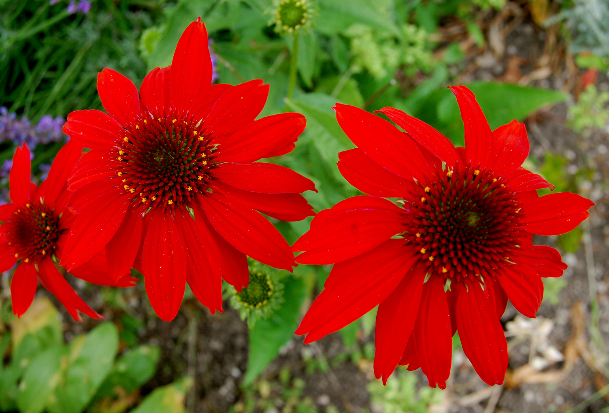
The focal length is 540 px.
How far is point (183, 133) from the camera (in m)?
0.18
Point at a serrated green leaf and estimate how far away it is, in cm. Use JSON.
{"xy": [275, 330], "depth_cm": 23.1}
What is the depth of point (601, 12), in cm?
33.1
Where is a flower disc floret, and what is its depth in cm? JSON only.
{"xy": [463, 222], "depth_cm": 17.1}
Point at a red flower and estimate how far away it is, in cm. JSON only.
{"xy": [183, 180], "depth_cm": 17.8}
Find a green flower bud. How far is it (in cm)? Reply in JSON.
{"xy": [258, 293], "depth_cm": 19.8}
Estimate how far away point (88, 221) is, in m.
0.17
